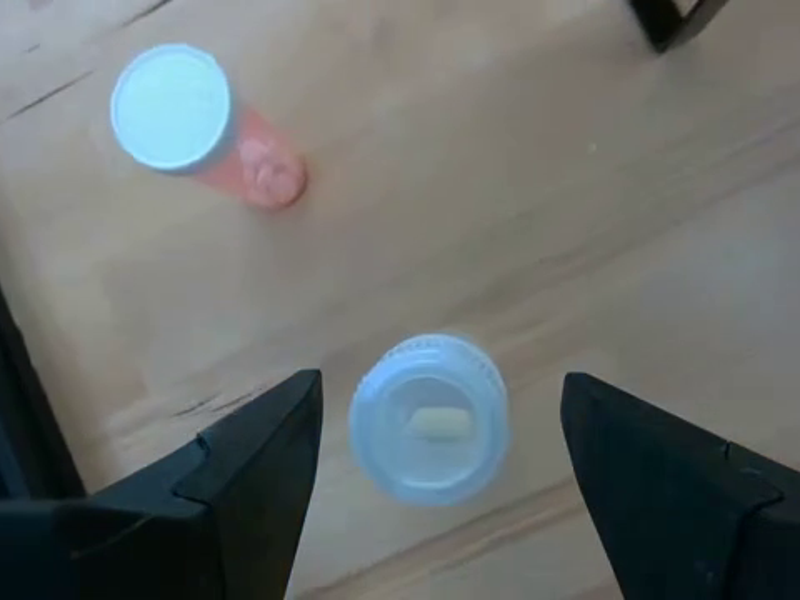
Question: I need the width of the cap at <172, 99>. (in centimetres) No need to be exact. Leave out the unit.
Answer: 3

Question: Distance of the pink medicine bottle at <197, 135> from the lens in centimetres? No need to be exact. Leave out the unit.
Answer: 11

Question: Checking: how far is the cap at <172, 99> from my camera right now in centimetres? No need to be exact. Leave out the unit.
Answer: 11

